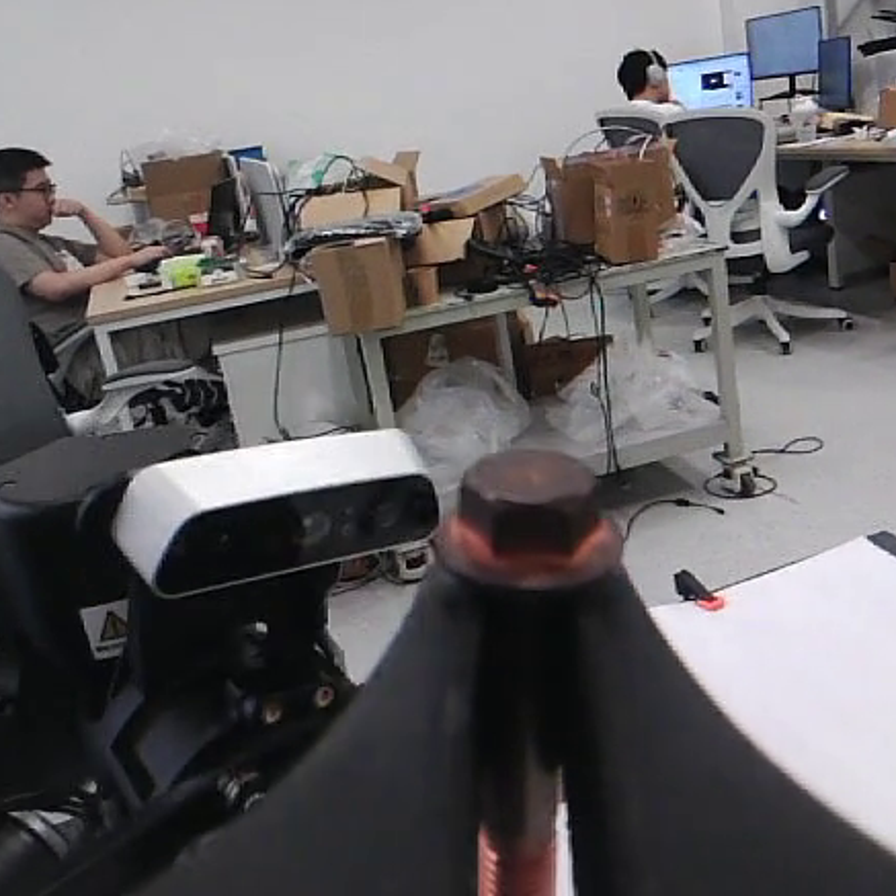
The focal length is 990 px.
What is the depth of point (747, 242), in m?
3.89
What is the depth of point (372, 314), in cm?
224.7
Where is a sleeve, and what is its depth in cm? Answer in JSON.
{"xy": [27, 259], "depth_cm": 326.8}
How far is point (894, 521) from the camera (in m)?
2.46
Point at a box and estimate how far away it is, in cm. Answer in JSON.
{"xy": [359, 275], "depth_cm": 221.5}
